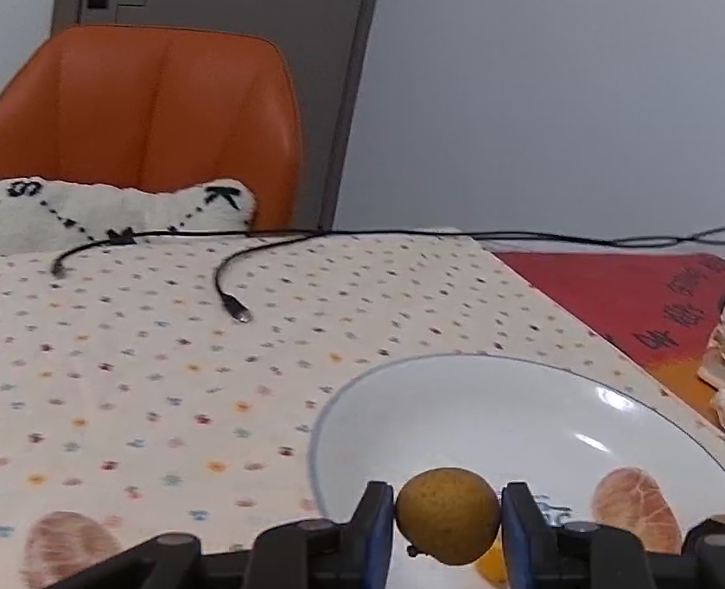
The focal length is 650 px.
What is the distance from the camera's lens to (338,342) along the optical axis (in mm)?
411

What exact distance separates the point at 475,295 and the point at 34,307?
1.120 ft

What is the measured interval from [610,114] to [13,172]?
956mm

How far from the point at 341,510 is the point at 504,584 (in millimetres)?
76

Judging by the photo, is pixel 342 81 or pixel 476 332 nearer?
pixel 476 332

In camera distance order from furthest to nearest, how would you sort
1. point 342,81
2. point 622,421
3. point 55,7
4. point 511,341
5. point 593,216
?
point 342,81 → point 55,7 → point 593,216 → point 511,341 → point 622,421

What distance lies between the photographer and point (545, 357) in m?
0.45

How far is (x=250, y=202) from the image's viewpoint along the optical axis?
81.7cm

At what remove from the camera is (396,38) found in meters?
1.63

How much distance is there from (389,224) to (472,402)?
54.02 inches

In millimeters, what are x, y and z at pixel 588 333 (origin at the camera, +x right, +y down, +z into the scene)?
(178, 30, 485)

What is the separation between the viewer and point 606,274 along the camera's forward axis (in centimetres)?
64.6

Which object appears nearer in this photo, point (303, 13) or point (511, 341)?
point (511, 341)

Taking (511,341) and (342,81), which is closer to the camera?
(511,341)

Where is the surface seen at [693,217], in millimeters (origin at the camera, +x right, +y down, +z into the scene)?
(510, -129, 907)

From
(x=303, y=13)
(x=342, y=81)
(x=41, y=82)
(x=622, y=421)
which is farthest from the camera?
(x=342, y=81)

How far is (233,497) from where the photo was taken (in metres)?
0.27

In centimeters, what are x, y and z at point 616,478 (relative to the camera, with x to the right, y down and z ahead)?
(12.4, 9.1, 29.1)

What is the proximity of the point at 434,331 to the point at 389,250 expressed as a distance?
146mm

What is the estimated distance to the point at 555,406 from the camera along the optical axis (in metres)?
0.34

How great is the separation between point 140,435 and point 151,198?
57.0cm

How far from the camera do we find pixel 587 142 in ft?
3.59

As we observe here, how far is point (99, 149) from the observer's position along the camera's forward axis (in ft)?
2.81
